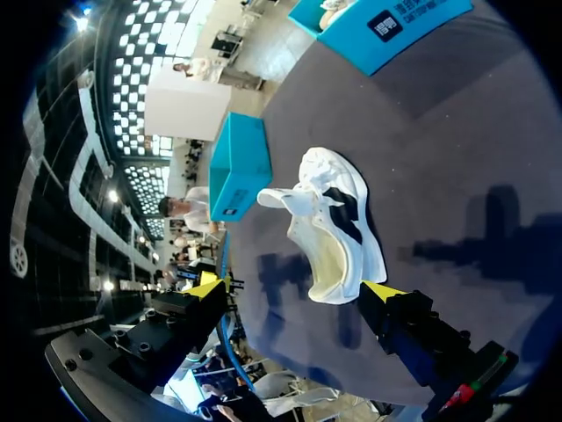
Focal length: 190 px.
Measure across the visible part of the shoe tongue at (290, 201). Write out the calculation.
Physical size ≈ 7.8 cm
Edges: (257, 196), (312, 205)
Apparent size = √((312 − 257)² + (205 − 196)²) = 56 px
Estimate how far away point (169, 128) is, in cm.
437.6
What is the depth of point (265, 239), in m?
0.61
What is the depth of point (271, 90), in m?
2.42
